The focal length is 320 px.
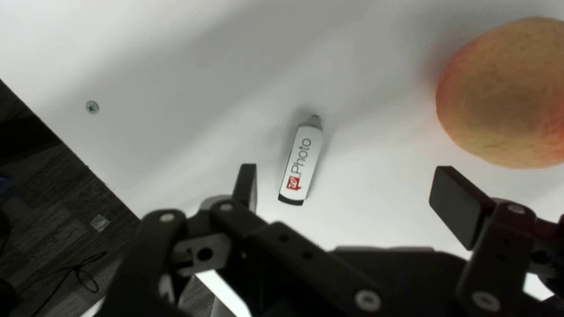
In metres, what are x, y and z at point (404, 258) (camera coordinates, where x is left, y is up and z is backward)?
(-0.034, -0.028, -0.091)

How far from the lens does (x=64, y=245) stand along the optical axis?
1.165 metres

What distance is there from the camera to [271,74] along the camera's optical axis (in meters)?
0.196

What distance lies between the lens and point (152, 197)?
224 mm

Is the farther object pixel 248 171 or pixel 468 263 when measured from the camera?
pixel 248 171

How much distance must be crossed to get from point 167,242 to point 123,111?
0.143 meters

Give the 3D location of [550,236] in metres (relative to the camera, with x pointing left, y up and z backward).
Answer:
(-0.091, -0.026, -0.111)

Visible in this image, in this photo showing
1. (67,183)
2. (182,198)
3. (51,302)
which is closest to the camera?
(182,198)

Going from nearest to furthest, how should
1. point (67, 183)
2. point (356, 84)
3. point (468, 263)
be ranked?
1. point (468, 263)
2. point (356, 84)
3. point (67, 183)

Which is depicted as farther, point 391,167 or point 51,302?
point 51,302

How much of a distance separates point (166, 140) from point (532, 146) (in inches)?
7.81

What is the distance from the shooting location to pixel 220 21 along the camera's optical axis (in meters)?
0.188

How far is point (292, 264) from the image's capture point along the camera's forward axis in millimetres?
80

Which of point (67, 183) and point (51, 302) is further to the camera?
point (51, 302)

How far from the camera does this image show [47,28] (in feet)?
0.629

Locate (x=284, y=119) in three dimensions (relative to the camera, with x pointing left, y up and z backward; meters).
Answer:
(-0.001, 0.026, -0.205)

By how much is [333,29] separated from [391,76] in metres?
0.045

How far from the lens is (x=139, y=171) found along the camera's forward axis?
0.218 meters

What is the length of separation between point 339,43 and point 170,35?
10.0cm

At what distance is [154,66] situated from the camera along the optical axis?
19.7 centimetres

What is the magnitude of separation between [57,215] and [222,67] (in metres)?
1.219

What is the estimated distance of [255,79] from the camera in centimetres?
19.8

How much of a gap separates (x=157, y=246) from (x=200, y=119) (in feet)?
0.414
